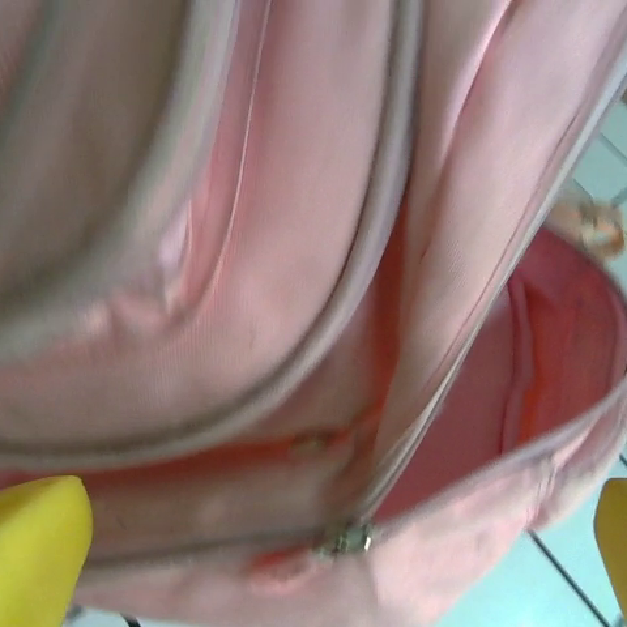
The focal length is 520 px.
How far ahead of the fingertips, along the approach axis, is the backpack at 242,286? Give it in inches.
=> 1.2 in.
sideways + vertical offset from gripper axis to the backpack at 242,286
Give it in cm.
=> 2.1 cm to the left; 3.0 cm up.
